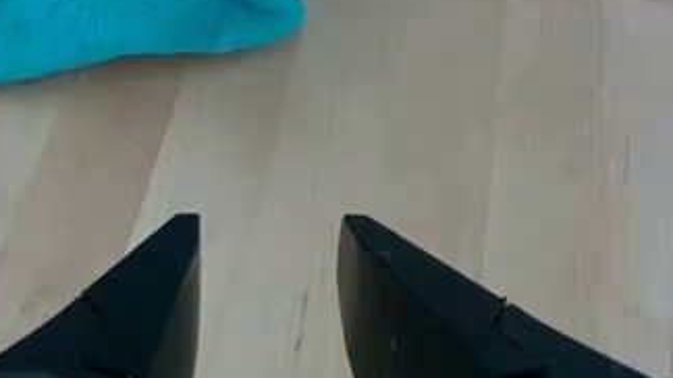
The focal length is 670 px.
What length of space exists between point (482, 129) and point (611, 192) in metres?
0.058

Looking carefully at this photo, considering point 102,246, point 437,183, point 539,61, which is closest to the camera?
point 102,246

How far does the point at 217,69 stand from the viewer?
29.8cm

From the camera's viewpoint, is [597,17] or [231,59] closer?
[231,59]

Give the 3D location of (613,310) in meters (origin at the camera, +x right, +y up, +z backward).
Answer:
(0.106, -0.047, -0.291)

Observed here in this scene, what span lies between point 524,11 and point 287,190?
151 millimetres

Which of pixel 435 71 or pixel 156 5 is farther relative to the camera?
pixel 435 71

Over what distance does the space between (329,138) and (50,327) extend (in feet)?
0.771

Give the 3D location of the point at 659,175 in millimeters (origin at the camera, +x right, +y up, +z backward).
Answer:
(136, 7, -318)

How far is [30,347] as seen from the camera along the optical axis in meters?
0.060

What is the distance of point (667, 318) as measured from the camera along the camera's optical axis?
0.293m

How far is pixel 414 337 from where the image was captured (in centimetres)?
8.0

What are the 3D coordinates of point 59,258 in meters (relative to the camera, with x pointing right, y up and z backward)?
(-0.110, -0.028, -0.255)

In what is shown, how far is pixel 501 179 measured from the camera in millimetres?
304

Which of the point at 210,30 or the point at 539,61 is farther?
the point at 539,61

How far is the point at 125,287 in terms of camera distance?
0.075 m

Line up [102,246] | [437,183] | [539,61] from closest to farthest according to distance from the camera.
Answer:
[102,246], [437,183], [539,61]

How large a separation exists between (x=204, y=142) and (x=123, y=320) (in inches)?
8.76

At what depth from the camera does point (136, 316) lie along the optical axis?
0.224 feet

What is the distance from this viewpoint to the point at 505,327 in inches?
2.89

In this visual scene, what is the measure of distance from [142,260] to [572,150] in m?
0.265

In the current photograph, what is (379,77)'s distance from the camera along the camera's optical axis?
0.312 m

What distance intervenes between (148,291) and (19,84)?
243mm
